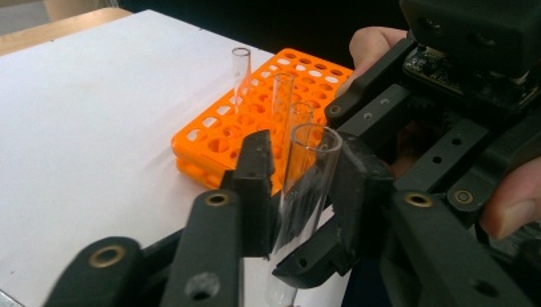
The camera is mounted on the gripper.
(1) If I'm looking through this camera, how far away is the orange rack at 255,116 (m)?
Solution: About 0.280 m.
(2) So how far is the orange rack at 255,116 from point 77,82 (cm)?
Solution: About 24.8 cm.
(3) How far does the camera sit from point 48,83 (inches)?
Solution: About 13.7 in.
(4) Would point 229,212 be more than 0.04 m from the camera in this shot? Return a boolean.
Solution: True
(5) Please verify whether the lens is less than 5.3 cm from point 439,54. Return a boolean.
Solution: False
